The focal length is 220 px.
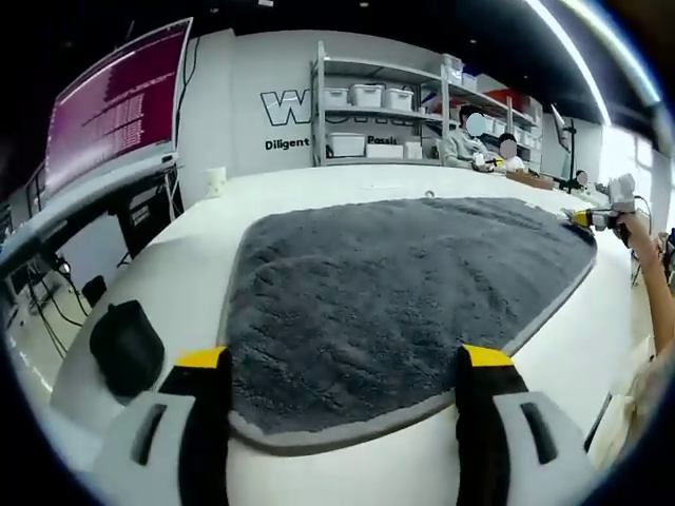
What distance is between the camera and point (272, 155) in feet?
7.92

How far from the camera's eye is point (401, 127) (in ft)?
8.82

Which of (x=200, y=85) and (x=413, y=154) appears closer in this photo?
(x=200, y=85)

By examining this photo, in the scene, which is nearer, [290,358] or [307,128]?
[290,358]

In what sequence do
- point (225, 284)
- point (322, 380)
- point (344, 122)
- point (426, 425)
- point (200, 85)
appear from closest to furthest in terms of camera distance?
point (426, 425) → point (322, 380) → point (225, 284) → point (200, 85) → point (344, 122)

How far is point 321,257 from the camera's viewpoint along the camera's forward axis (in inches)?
8.83

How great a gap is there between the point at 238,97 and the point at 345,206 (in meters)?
2.61

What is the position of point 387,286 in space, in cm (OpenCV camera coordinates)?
(3.8, 2.8, 18.2)

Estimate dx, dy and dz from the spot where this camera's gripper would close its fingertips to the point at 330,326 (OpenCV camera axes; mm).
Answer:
(-5, -1, 20)

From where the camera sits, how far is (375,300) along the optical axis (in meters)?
0.17

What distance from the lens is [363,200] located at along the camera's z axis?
0.43 m

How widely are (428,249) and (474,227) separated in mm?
124

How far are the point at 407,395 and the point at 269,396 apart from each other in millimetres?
73

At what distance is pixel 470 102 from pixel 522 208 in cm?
364.7

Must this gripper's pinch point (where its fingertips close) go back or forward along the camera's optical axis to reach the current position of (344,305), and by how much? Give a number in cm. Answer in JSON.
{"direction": "forward", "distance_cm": 3.8}

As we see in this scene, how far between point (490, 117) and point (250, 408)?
3901mm

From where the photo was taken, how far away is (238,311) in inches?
6.08

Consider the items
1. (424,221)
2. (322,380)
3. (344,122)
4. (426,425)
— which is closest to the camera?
(426,425)

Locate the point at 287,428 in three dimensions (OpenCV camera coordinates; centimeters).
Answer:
(-2.6, 8.5, 8.0)

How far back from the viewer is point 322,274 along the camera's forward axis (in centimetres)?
19.9

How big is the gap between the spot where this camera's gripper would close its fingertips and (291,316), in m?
0.04

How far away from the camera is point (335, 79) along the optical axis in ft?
7.03

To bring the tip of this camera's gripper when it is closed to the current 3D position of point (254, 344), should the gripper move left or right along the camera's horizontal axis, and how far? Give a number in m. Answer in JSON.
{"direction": "left", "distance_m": 0.054}

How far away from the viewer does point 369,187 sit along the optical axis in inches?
21.59

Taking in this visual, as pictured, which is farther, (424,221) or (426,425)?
(424,221)

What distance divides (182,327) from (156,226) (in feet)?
8.05

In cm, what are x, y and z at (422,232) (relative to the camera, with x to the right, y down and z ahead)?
(10.5, -2.7, 27.7)
